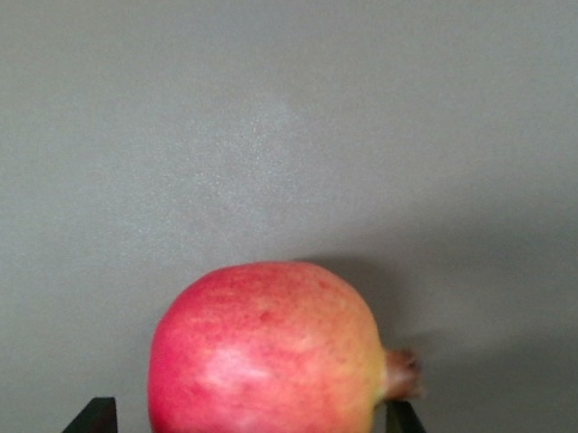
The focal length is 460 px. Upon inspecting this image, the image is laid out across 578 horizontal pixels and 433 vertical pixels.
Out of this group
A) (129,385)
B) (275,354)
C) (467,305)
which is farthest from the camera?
(129,385)

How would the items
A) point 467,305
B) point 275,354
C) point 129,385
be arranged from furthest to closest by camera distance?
point 129,385 > point 467,305 > point 275,354

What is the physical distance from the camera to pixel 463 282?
0.593 feet

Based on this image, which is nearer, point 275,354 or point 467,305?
point 275,354

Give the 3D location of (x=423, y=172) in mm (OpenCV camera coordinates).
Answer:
(53, -17, 183)

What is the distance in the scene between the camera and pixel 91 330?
20.4cm

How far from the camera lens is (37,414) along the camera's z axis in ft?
0.69

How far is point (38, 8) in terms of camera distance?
20.8cm

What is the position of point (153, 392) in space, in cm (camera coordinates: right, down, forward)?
(-4.0, 5.2, 13.3)

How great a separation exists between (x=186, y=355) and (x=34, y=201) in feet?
0.42

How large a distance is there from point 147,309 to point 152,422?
71 millimetres

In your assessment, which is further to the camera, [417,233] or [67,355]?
[67,355]

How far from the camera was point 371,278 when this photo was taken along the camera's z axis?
18.6 cm

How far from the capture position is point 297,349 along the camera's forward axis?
120 mm

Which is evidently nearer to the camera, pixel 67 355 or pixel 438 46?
pixel 438 46

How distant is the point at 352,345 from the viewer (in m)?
0.13

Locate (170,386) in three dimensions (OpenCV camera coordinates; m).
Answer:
(-0.033, 0.048, 0.126)

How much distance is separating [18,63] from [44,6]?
28mm

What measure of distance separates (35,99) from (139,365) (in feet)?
0.42

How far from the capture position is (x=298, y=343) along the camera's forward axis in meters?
0.12

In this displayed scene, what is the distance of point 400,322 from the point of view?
18.4 cm

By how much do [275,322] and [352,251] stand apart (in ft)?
0.24

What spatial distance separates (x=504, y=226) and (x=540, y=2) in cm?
8.5
